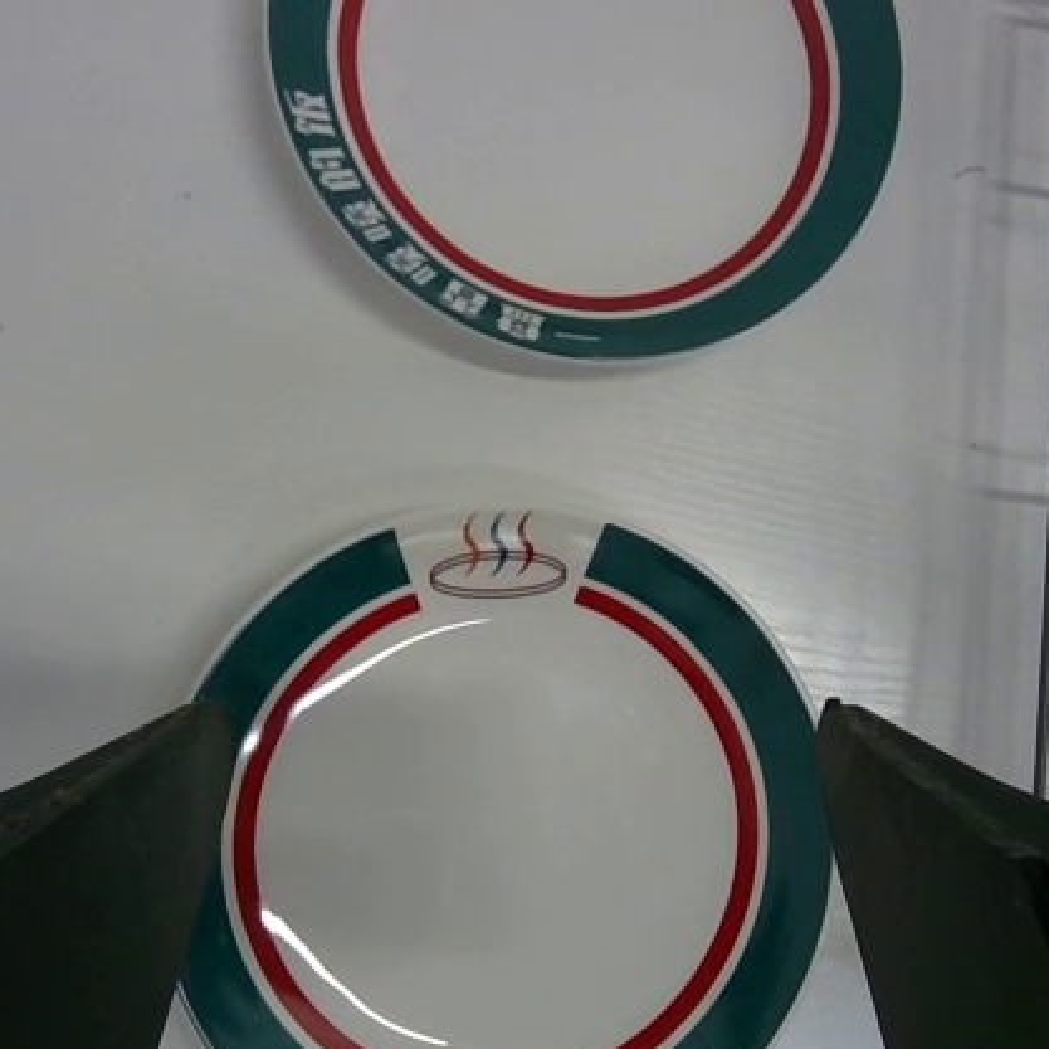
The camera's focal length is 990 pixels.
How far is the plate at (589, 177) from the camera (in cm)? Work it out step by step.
Actual size ≈ 17.9 cm
Edge pixels: (310, 179), (881, 179)
Apparent size = 881 − 310 = 571 px
Distance from the camera = focal length × actual size / apparent size = 990 × 17.9 / 571 = 31.0 cm
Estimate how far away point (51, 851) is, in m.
0.098
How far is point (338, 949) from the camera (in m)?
0.289
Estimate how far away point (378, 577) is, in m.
0.292
